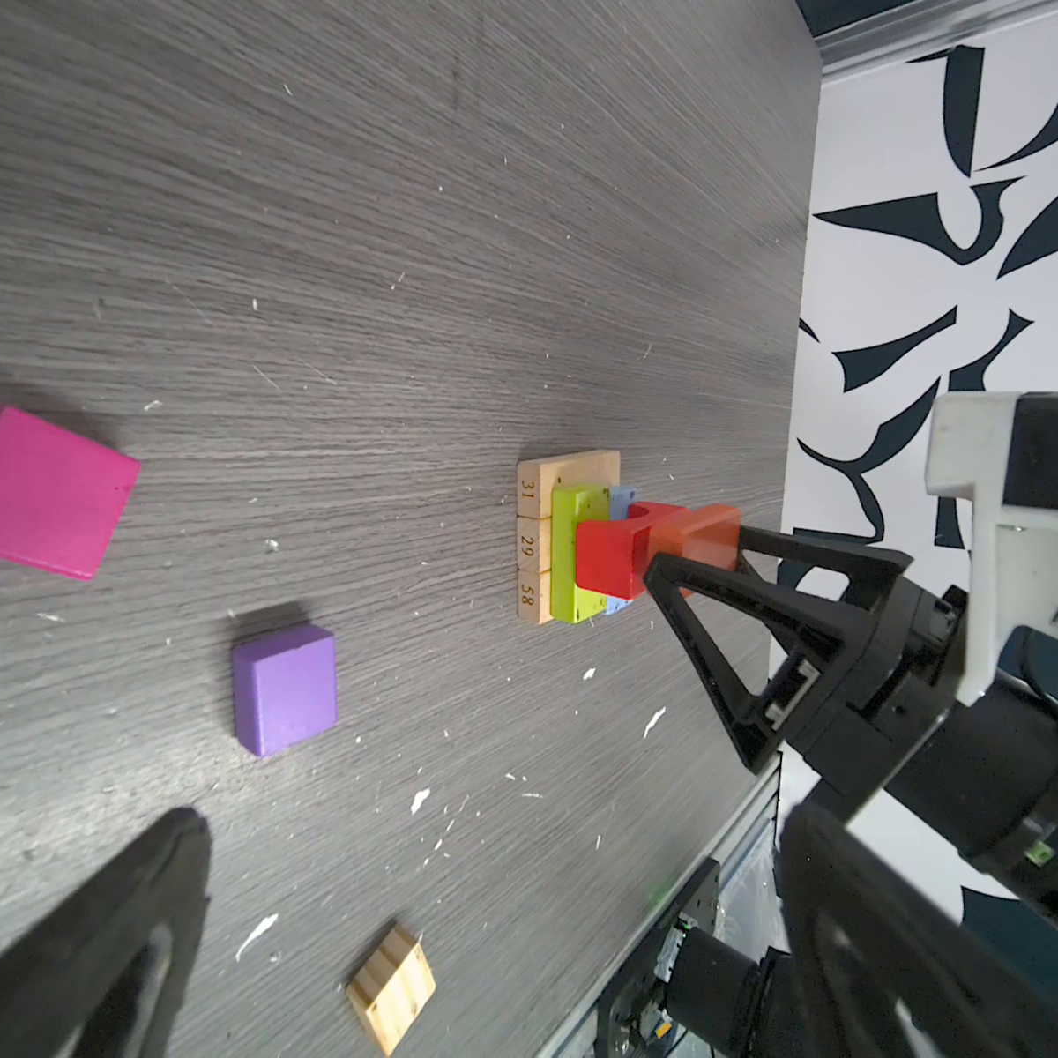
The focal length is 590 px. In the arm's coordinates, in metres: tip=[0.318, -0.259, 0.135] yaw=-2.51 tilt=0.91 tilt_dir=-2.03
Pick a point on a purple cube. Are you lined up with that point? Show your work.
Purple cube: at (280, 666)
Spot straight below the gripper: (171, 665)
Gap right in the picture ≈ 0.026 m
Gap up in the picture ≈ -0.004 m
Picture right, in the arm's axes = (cos(yaw), sin(yaw)) = (cos(-2.51), sin(-2.51)) = (-0.807, -0.590)
Picture up, in the arm's axes = (-sin(yaw), cos(yaw)) = (0.590, -0.807)
Move = gap right × picture right + gap up × picture up = 0.026 × (-0.807, -0.590) + (-0.004) × (0.590, -0.807) = (-0.023, -0.012) m
New position = tip + move = (0.318, -0.259) + (-0.023, -0.012) = (0.295, -0.271) m
Length of the move = √((-0.023)² + (-0.012)²) = 0.026 m
Lined up (within 0.02 m)? 0.026 ≥ 0.02, so no
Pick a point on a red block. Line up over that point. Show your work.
Red block: at (609, 541)
Spot straight below the gripper: (171, 665)
Gap right in the picture ≈ 0.167 m
Gap up in the picture ≈ 0.019 m
Picture right, in the arm's axes = (cos(yaw), sin(yaw)) = (cos(-2.51), sin(-2.51)) = (-0.807, -0.590)
Picture up, in the arm's axes = (-sin(yaw), cos(yaw)) = (0.590, -0.807)
Move = gap right × picture right + gap up × picture up = 0.167 × (-0.807, -0.590) + 0.019 × (0.590, -0.807) = (-0.124, -0.114) m
New position = tip + move = (0.318, -0.259) + (-0.124, -0.114) = (0.194, -0.373) m
Length of the move = √((-0.124)² + (-0.114)²) = 0.168 m
Lined up already (within 0.02 m)? 0.168 ≥ 0.02, so no
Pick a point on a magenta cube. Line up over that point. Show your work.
Magenta cube: at (33, 504)
Spot straight below the gripper: (171, 665)
Gap right in the picture ≈ -0.033 m
Gap up in the picture ≈ 0.048 m
Picture right, in the arm's axes = (cos(yaw), sin(yaw)) = (cos(-2.51), sin(-2.51)) = (-0.807, -0.590)
Picture up, in the arm's axes = (-sin(yaw), cos(yaw)) = (0.590, -0.807)
Move = gap right × picture right + gap up × picture up = -0.033 × (-0.807, -0.590) + 0.048 × (0.590, -0.807) = (0.055, -0.019) m
New position = tip + move = (0.318, -0.259) + (0.055, -0.019) = (0.373, -0.278) m
Length of the move = √(0.055² + (-0.019)²) = 0.058 m
Lined up already (within 0.02 m)? 0.058 ≥ 0.02, so no
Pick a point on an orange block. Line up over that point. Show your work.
Orange block: at (697, 534)
Spot straight below the gripper: (171, 665)
Gap right in the picture ≈ 0.176 m
Gap up in the picture ≈ 0.025 m
Picture right, in the arm's axes = (cos(yaw), sin(yaw)) = (cos(-2.51), sin(-2.51)) = (-0.807, -0.590)
Picture up, in the arm's axes = (-sin(yaw), cos(yaw)) = (0.590, -0.807)
Move = gap right × picture right + gap up × picture up = 0.176 × (-0.807, -0.590) + 0.025 × (0.590, -0.807) = (-0.127, -0.124) m
New position = tip + move = (0.318, -0.259) + (-0.127, -0.124) = (0.191, -0.383) m
Length of the move = √((-0.127)² + (-0.124)²) = 0.177 m
Lined up already (within 0.02 m)? 0.177 ≥ 0.02, so no
